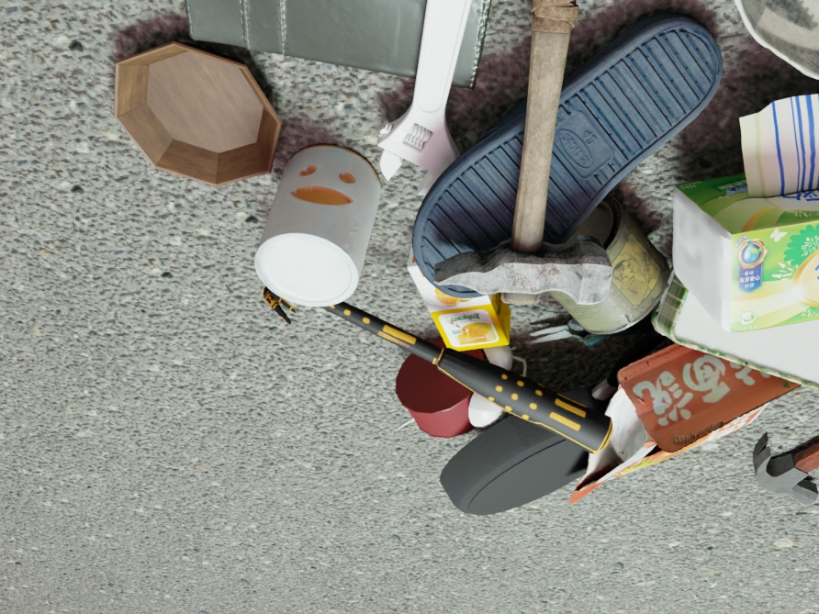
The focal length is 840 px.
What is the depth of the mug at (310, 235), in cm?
66.8
